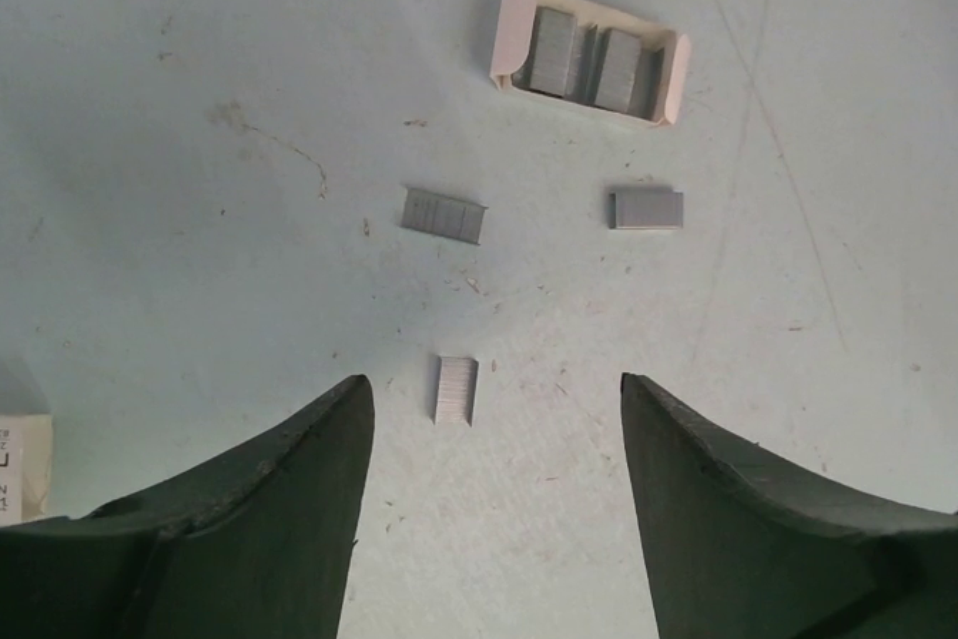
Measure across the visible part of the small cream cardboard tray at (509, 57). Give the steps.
True size ~ 6.5 cm
Opposite edges: (496, 32), (683, 82)
Size in the image = sqrt((683 - 496)**2 + (82 - 32)**2) = 194 px
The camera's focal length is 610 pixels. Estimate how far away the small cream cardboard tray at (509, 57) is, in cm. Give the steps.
Distance from the camera = focal length * true size / size in the image = 610 * 6.5 / 194 = 20.4 cm
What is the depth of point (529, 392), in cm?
21.6
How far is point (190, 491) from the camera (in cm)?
8.0
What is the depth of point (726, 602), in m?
0.081
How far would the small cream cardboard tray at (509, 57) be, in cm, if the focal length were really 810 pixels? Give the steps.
Distance from the camera = focal length * true size / size in the image = 810 * 6.5 / 194 = 27.1 cm
